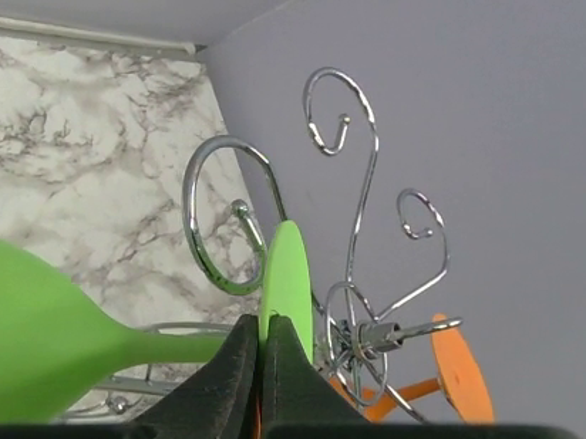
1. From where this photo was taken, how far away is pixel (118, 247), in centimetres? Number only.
57.9
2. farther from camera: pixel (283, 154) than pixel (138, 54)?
Yep.
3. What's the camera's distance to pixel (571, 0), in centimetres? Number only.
63.8
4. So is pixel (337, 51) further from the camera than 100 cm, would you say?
Nope.
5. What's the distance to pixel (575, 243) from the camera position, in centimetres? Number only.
67.7
